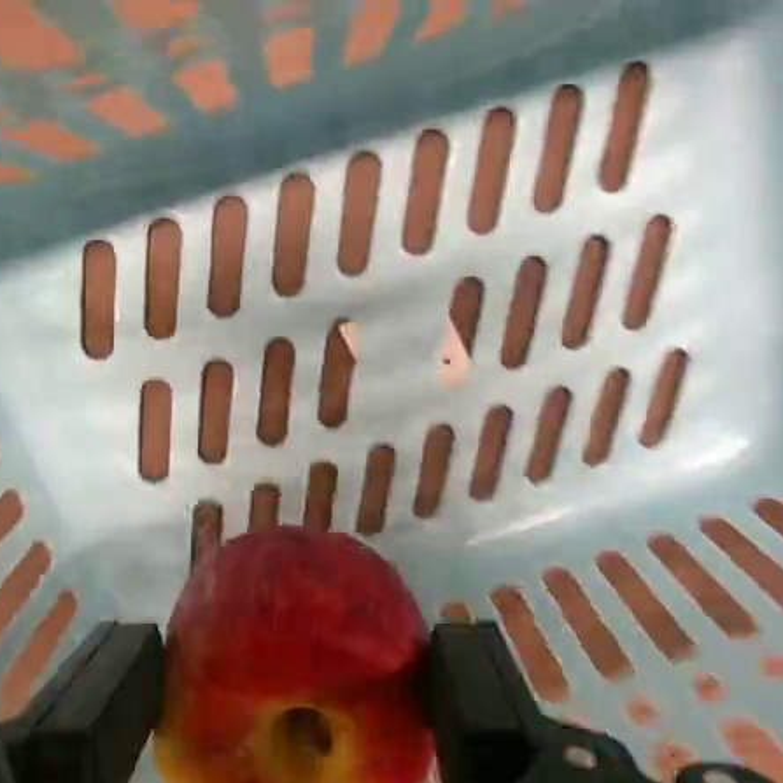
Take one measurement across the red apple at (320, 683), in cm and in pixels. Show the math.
Physical size: about 4.8 cm
Opposite edges: (167, 683), (414, 683)
Size in the image = 414 - 167 = 247 px
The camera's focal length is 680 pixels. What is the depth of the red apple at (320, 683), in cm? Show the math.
Distance = focal length * physical size / size in the image = 680 * 4.8 / 247 = 13.2 cm
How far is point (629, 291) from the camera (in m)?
0.230
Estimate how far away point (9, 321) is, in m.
0.217
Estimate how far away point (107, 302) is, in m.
0.218
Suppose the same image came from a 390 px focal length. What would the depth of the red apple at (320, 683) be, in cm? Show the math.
Distance = focal length * physical size / size in the image = 390 * 4.8 / 247 = 7.6 cm
